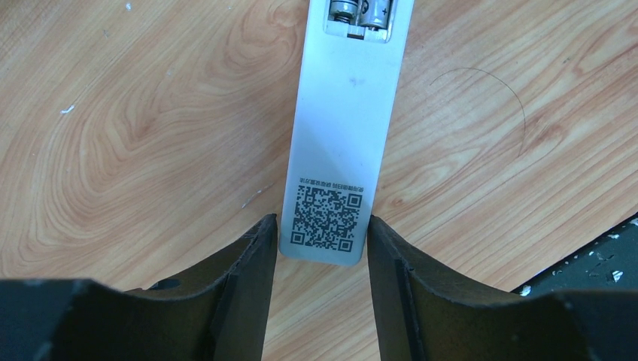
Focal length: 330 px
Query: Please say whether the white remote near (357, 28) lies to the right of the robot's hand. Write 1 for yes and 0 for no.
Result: 1
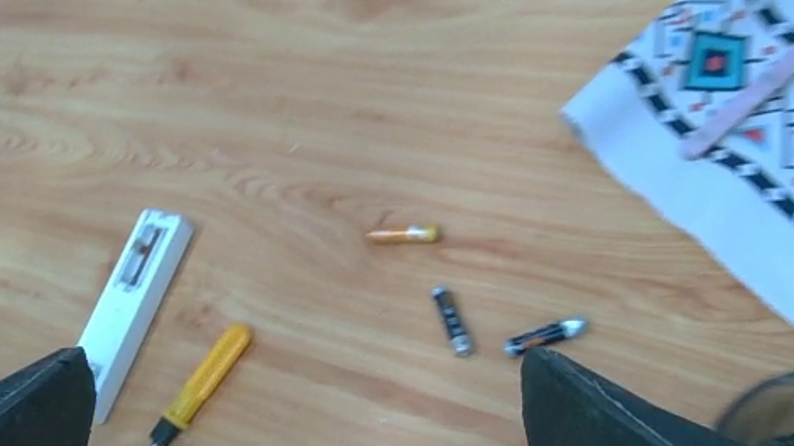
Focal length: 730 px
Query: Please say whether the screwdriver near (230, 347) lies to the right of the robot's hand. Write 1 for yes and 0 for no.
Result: 0
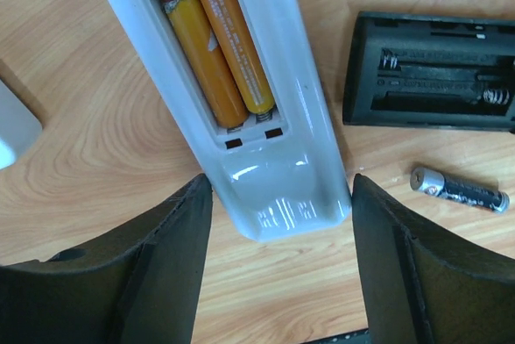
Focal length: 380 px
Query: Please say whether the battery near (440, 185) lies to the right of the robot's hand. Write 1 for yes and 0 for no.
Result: 1
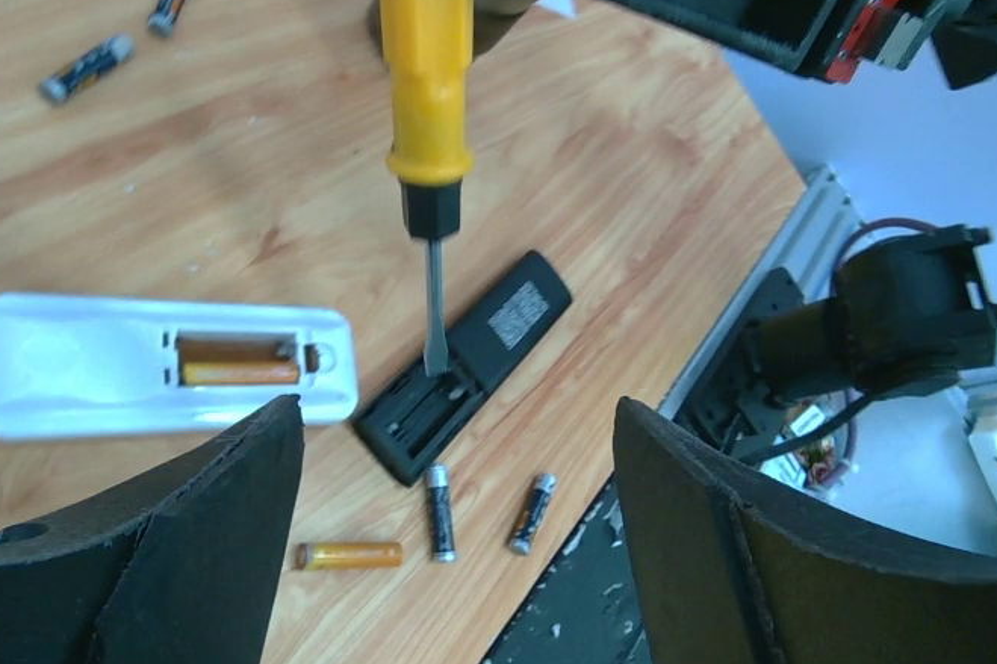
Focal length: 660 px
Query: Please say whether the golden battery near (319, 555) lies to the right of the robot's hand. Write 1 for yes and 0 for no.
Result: 0
